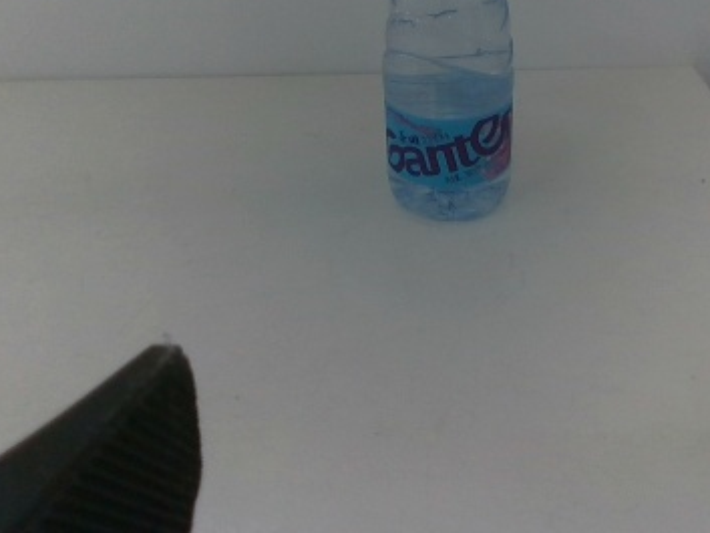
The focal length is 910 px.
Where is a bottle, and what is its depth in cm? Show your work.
Location: (447, 61)
Edges: (387, 48), (511, 48)
Size in the image = 511 - 387 = 124 px
Physical size ~ 5.9 cm
Distance = focal length * physical size / size in the image = 910 * 5.9 / 124 = 43.3 cm
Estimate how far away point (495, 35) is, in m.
0.423
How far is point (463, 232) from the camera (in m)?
0.459
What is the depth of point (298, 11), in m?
0.615
